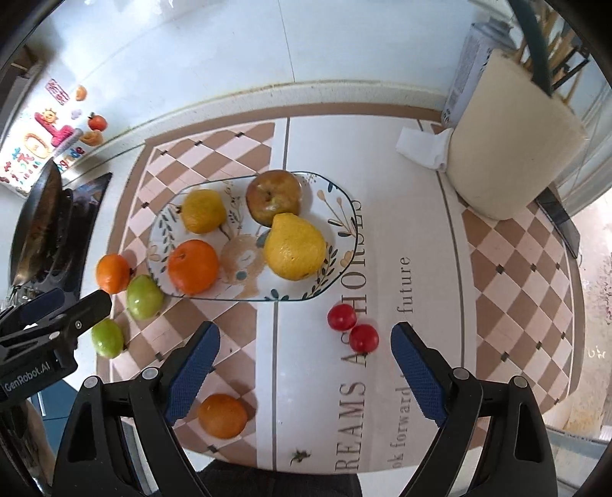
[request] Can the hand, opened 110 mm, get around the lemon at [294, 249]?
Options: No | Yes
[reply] Yes
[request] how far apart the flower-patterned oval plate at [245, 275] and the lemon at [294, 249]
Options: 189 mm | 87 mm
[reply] 87 mm
